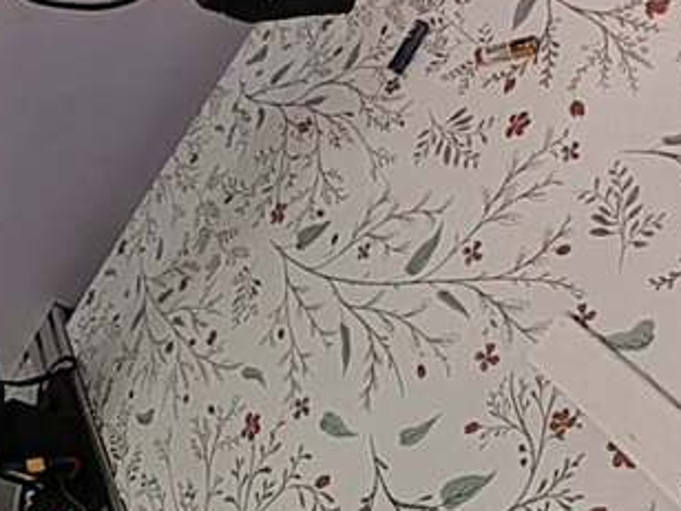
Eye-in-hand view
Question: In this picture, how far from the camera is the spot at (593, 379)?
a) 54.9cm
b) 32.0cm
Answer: b

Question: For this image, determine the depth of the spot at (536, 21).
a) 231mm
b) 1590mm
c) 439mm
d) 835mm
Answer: c

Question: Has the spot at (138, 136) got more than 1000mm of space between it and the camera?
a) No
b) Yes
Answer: a

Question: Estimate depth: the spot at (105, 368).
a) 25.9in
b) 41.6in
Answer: a

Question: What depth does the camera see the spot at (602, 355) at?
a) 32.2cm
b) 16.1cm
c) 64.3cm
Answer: a

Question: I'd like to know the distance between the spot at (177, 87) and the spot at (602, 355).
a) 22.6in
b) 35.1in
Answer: a

